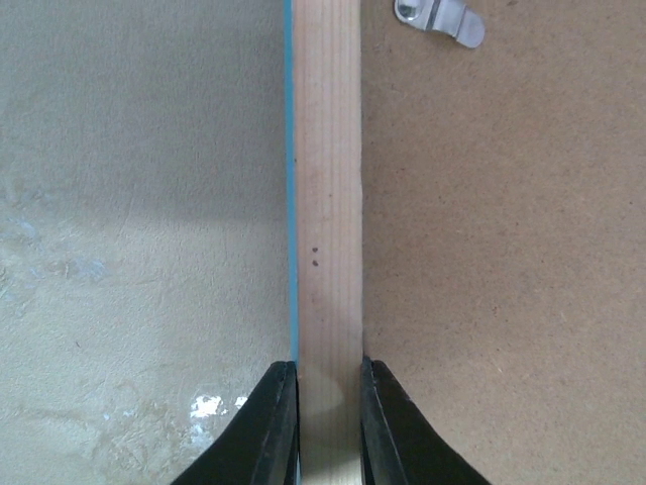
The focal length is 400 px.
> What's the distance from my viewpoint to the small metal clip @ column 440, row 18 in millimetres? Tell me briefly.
Roughly 147mm from the viewpoint.
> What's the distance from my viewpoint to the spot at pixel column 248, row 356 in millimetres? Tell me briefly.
Roughly 164mm from the viewpoint.
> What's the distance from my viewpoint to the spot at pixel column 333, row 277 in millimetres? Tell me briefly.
Roughly 88mm from the viewpoint.
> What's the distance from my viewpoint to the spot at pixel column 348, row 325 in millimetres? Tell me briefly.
Roughly 89mm from the viewpoint.
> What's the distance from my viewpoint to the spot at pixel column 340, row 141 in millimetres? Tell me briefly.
Roughly 87mm from the viewpoint.
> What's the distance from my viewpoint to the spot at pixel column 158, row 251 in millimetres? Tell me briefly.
Roughly 155mm from the viewpoint.
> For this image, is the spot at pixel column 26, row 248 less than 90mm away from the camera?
No
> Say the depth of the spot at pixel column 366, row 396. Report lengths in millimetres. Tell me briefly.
Maybe 80mm.
